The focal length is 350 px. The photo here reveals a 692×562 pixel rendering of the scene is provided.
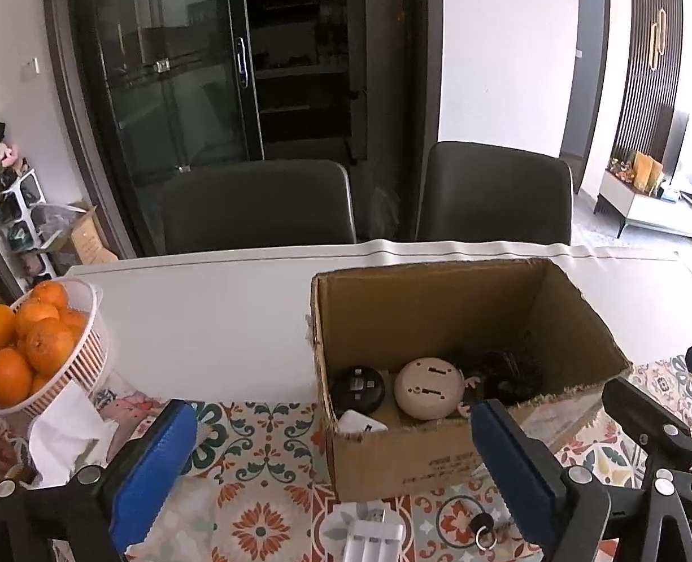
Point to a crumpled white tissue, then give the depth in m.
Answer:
(67, 431), 0.199 m

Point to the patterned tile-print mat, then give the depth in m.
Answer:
(259, 532), 0.248 m

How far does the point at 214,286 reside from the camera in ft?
1.694

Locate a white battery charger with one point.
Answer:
[370, 558]

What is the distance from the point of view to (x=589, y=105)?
268.2cm

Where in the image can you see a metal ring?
[484,534]

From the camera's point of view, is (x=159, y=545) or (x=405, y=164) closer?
(x=159, y=545)

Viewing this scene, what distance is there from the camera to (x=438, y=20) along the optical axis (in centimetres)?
95.5

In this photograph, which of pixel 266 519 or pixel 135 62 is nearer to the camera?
pixel 266 519

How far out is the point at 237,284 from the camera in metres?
0.518

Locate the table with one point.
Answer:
(225, 312)

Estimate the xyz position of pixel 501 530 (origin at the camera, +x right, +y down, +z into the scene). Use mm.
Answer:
(150, 229, 238)

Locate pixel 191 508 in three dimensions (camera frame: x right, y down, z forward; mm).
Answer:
(-149, 219, 260)

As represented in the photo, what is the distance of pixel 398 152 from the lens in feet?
5.049

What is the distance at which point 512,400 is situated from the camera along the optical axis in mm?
314

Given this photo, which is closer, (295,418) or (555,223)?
(295,418)

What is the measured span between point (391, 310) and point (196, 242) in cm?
46.0

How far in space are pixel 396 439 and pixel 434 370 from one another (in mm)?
171

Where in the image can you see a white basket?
[73, 374]

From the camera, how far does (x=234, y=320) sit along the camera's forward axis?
459 millimetres

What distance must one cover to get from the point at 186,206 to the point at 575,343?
25.55 inches

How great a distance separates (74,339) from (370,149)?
1.458 meters

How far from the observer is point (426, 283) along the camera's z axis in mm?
302
